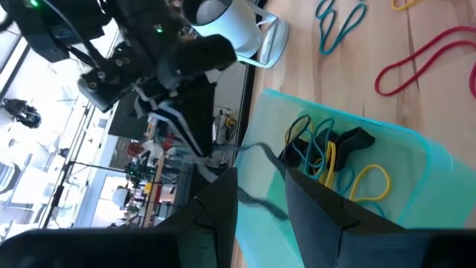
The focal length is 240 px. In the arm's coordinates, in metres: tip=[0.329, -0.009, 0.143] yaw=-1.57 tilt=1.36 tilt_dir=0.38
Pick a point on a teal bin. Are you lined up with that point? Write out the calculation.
Teal bin: at (430, 200)
Spot straight below the gripper: (440, 240)
Offset right in the image ≈ 0.024 m, ignoring height (the point only appears left of the landing spot because of the viewpoint)
Offset up in the image ≈ 0.003 m
Image right, in the arm's axes = (cos(yaw), sin(yaw)) = (cos(-1.57), sin(-1.57)) = (0.001, -1.000)
Image up, in the arm's axes = (-sin(yaw), cos(yaw)) = (1.000, 0.001)
Move = offset right × image right + offset up × image up = 0.024 × (0.001, -1.000) + 0.003 × (1.000, 0.001) = (0.003, -0.024) m
Target = tip + move = (0.329, -0.009) + (0.003, -0.024) = (0.332, -0.033) m
Length of the move = √(0.003² + (-0.024)²) = 0.024 m
Lined up (within 0.02 m)? 0.024 ≥ 0.02, so no
